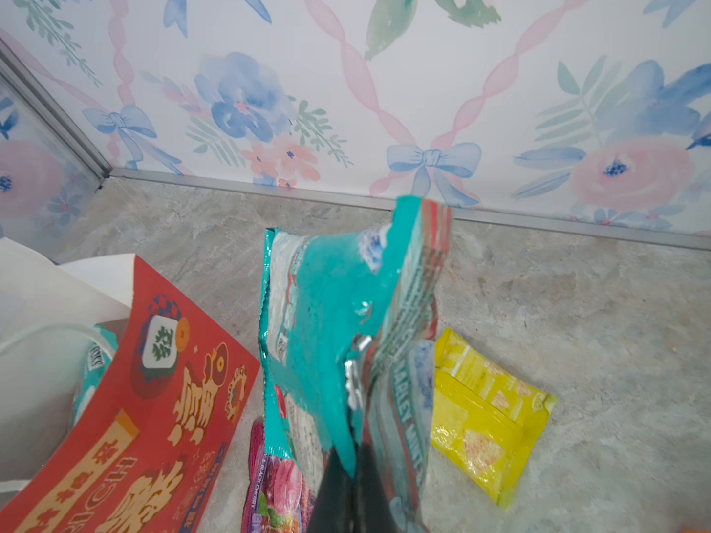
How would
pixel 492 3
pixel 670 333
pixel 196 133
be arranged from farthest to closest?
pixel 196 133, pixel 670 333, pixel 492 3

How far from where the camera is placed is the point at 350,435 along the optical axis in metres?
0.080

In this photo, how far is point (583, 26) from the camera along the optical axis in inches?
13.91

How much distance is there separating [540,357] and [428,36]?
0.398 metres

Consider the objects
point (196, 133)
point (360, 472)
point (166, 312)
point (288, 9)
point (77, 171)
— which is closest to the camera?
point (360, 472)

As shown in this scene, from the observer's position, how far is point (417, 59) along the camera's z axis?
0.413 metres

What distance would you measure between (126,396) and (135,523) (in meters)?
0.141

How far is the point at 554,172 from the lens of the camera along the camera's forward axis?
49.3 cm

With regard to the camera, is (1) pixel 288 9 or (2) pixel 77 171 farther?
(2) pixel 77 171

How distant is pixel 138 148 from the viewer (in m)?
0.651

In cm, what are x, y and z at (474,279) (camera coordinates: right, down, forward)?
(17.7, 1.9, 49.2)

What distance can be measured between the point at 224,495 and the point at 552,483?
37.3cm

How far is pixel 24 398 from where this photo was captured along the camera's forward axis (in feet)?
0.923

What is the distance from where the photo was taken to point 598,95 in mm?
401

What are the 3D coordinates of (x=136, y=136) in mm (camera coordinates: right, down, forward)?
(-417, -232, 626)

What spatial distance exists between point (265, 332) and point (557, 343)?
1.426 feet

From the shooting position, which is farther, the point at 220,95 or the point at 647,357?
the point at 220,95

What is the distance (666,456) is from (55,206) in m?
1.031

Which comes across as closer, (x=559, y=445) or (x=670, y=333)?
(x=559, y=445)

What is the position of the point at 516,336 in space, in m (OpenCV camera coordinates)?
(0.217, 0.090, 0.444)

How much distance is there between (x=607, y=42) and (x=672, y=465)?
43.6cm

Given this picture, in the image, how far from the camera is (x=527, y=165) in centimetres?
49.6

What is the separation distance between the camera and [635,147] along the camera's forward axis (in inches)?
17.23
